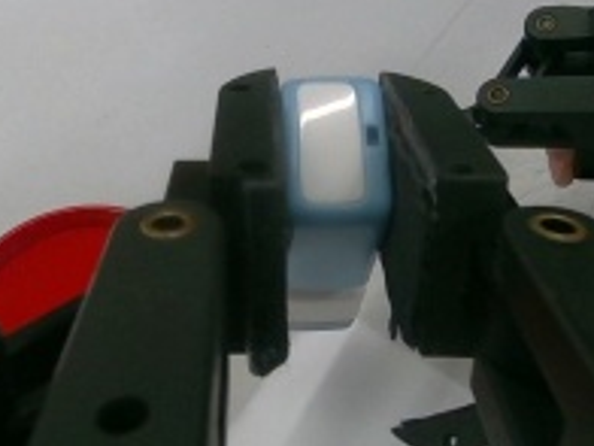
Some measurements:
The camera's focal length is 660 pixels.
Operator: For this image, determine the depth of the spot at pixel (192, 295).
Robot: 6.8 cm
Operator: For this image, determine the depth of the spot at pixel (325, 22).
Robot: 30.7 cm
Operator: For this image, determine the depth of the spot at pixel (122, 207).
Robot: 21.3 cm
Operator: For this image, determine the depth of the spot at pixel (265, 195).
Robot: 8.6 cm
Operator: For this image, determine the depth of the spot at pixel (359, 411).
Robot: 20.2 cm
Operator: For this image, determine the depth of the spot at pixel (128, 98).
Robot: 26.5 cm
